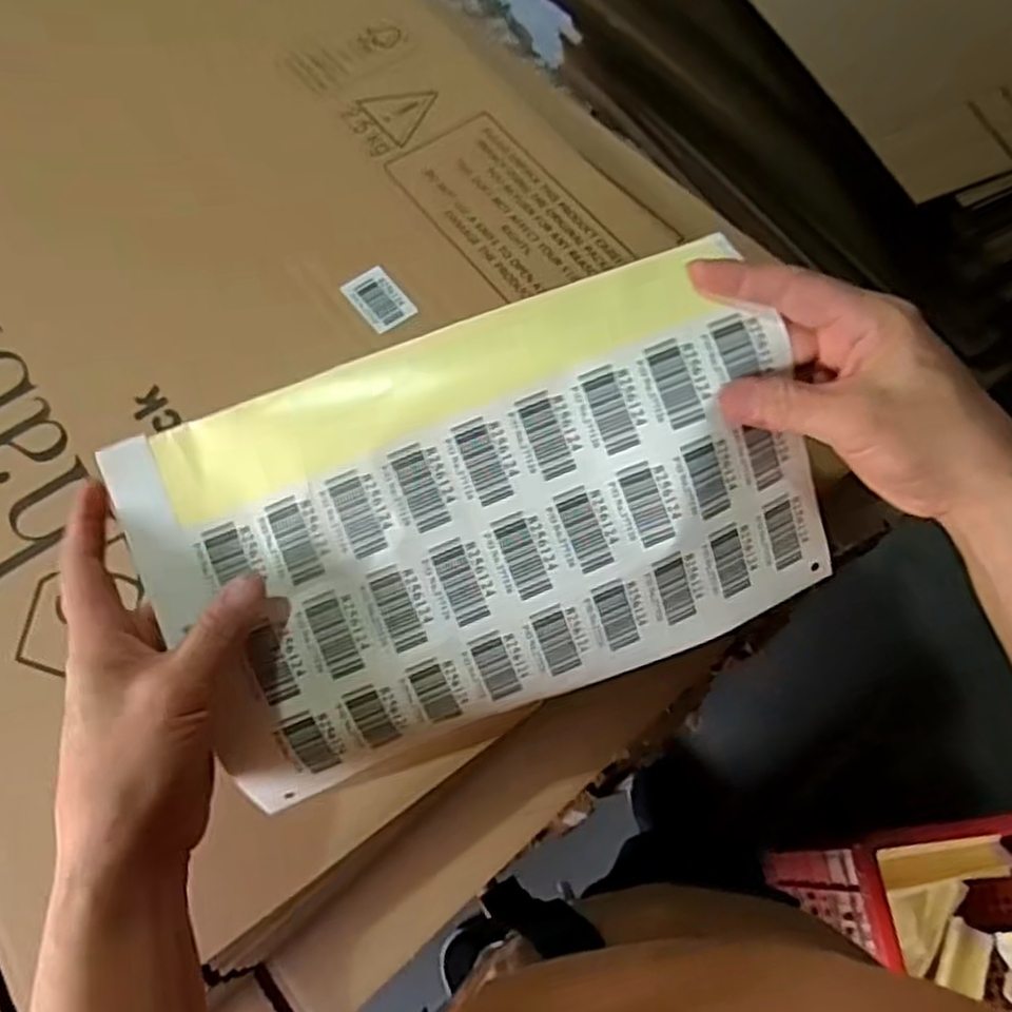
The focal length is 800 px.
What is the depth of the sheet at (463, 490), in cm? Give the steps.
Edges: (142, 591), (794, 361)
Real size ≈ 31.5 cm
Size in pixels = √((794 - 142)² + (591 - 361)²) = 691 px
Depth = focal length × real size / size in pixels = 800 × 31.5 / 691 = 36.5 cm
